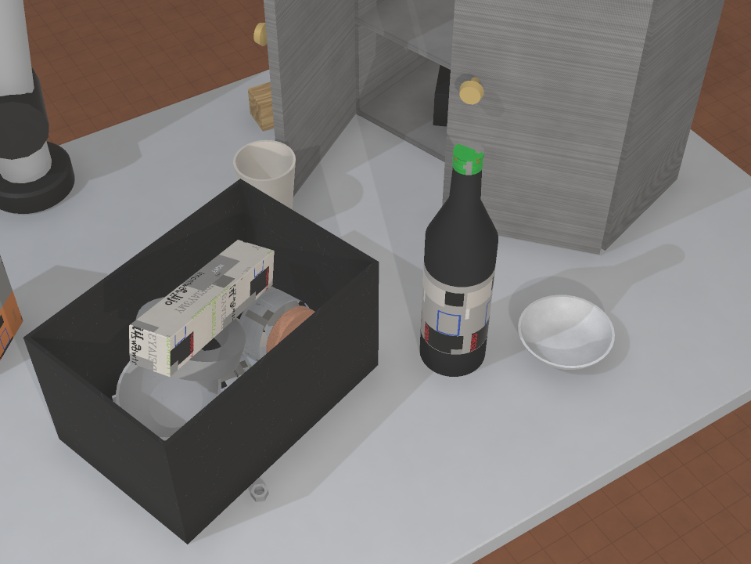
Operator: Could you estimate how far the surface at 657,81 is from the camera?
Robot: Roughly 1.25 meters from the viewpoint.
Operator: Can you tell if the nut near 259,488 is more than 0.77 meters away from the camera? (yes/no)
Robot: yes
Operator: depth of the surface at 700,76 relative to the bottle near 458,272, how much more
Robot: Depth difference is 0.22 meters.
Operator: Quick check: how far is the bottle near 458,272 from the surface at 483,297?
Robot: Somewhere around 0.06 meters.
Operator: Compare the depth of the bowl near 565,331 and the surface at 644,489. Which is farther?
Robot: It's the surface at 644,489.
